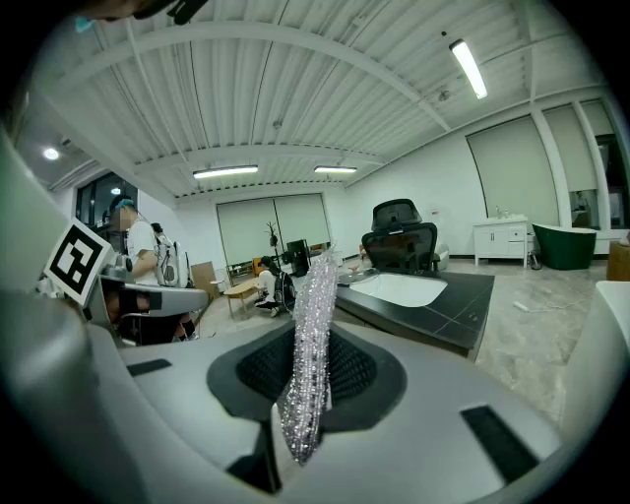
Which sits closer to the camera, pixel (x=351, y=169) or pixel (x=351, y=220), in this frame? Pixel (x=351, y=169)
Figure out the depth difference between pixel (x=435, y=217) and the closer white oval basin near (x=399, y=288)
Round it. 2.2 m
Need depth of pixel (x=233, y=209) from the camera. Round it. 4.0 m
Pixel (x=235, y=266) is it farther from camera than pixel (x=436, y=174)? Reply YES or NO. YES
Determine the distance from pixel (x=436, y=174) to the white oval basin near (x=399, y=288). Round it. 3.6 m
